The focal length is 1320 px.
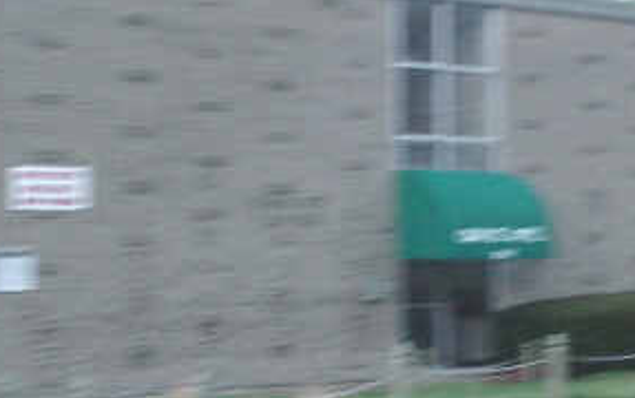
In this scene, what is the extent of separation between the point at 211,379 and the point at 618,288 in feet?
24.4

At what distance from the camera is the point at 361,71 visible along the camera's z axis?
18.8m

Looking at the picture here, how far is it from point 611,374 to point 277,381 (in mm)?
4608

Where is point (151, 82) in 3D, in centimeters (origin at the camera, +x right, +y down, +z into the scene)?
(-212, -149, 1711)

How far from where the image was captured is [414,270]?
19591mm

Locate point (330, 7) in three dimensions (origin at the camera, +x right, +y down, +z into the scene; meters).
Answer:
(0.19, -2.68, 18.57)

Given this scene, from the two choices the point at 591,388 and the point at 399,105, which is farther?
the point at 399,105

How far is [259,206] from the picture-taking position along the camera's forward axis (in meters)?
17.8

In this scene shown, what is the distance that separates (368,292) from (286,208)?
1756 mm

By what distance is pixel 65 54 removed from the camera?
16.5m

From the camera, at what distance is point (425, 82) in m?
19.8

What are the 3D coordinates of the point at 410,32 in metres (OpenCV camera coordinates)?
(1.39, -2.50, 19.76)

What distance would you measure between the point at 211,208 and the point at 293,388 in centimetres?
269

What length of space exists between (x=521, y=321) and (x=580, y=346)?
113 cm

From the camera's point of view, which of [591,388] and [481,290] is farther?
[481,290]

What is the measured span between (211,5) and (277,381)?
5.08m

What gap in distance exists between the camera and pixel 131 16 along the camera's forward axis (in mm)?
17010

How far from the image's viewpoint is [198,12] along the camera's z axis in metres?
17.5

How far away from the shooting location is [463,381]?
61.4 ft

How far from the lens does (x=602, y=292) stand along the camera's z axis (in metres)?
20.7
